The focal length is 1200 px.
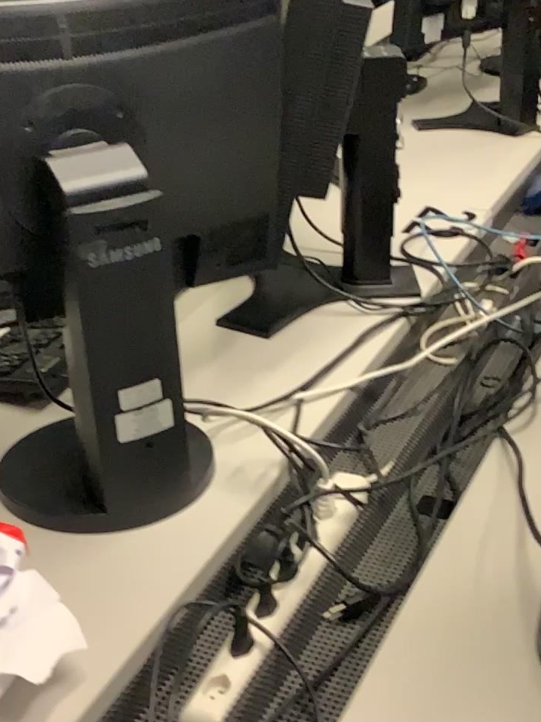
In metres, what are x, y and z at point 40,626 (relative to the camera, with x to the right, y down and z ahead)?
(-0.20, 0.23, 1.04)

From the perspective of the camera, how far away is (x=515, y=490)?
131 centimetres

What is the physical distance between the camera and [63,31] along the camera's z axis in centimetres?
116

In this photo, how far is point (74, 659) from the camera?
1.07 m

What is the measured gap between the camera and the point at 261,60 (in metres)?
1.30

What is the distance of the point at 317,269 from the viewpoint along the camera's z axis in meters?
1.87

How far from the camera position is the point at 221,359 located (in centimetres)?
160

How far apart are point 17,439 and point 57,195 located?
0.39m

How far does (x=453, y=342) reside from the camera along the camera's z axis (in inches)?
69.0

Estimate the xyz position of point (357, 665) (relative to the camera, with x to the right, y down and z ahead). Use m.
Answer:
(0.08, 0.30, 1.18)

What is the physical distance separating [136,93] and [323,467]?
49 centimetres

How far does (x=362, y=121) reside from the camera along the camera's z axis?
1536 millimetres

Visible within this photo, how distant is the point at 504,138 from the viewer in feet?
8.17

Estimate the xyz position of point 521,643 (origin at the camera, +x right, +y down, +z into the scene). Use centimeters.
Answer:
(22, 25, 110)

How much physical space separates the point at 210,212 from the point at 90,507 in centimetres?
35
